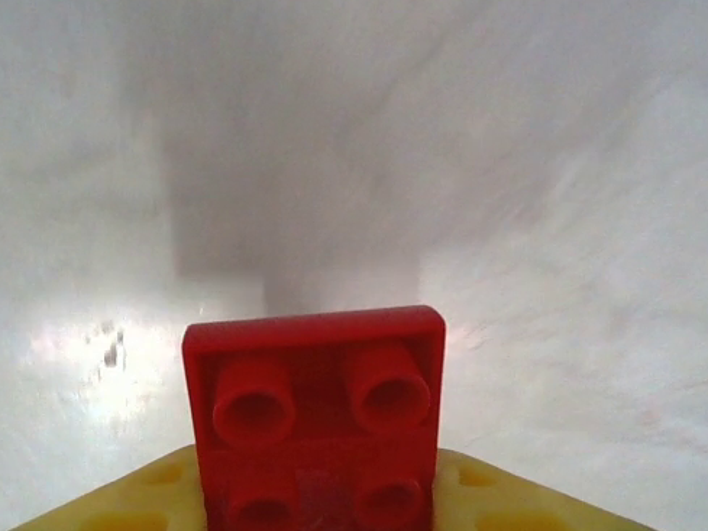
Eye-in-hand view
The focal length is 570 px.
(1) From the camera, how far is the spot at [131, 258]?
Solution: 0.121 m
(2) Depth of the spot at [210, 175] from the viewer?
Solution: 0.118 m
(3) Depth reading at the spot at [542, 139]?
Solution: 0.132 m
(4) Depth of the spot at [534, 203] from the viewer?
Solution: 0.136 m
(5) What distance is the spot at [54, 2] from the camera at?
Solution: 0.102 m
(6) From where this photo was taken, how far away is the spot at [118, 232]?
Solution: 0.118 m
